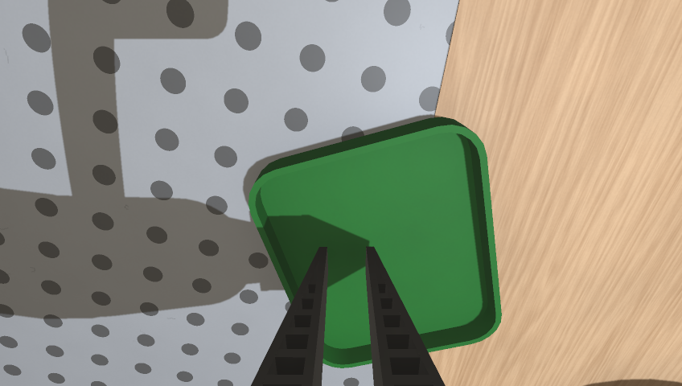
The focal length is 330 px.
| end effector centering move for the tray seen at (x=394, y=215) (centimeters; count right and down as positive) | [2, -2] |
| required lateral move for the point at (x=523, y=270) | right |
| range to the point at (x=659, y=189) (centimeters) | 14 |
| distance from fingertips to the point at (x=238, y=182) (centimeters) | 5 |
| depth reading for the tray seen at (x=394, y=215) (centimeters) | 14 |
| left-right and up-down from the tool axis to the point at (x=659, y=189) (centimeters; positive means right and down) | [13, -3] |
